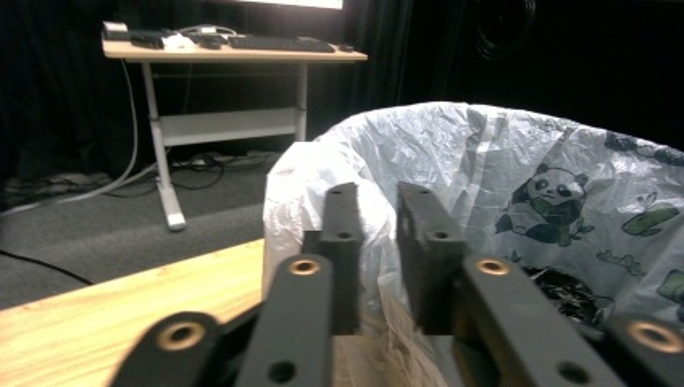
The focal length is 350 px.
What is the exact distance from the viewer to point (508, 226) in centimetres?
28.5

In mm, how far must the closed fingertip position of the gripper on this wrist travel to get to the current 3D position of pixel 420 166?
148

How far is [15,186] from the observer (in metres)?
1.599

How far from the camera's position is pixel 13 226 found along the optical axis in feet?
4.571

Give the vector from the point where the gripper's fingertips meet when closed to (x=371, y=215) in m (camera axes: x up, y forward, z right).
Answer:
(0.000, 0.006, 0.000)

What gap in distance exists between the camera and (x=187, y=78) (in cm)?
170.8

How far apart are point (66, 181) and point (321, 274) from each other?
2097 millimetres

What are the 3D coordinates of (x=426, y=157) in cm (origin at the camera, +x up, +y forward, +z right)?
(2.7, 25.4, 6.1)

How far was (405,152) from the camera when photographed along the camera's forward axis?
0.248 meters

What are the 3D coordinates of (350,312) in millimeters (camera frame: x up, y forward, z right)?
(-27, 81, 2)

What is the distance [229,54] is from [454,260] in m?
1.388

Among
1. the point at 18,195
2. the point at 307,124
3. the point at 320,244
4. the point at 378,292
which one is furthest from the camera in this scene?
the point at 307,124

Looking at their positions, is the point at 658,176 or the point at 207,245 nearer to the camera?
the point at 658,176

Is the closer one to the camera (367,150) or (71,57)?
(367,150)

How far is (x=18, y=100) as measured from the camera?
4.953 ft

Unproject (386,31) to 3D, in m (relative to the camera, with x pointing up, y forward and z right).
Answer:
(1.000, 2.135, 0.268)

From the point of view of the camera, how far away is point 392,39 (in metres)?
2.189

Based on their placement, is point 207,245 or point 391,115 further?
point 207,245

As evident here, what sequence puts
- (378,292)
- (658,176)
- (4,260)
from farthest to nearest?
1. (4,260)
2. (658,176)
3. (378,292)

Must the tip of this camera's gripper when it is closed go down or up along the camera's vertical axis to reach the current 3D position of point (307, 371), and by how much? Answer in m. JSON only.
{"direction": "down", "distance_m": 0.016}

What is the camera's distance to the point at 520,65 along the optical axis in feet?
4.030

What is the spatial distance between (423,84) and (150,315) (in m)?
1.339

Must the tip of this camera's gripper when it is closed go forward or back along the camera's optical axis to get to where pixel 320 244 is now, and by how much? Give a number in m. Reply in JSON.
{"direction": "back", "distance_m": 0.034}

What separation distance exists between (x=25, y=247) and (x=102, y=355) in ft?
4.422

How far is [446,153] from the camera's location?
26.1 centimetres

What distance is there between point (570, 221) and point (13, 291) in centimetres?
155.8

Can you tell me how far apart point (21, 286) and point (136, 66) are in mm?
969
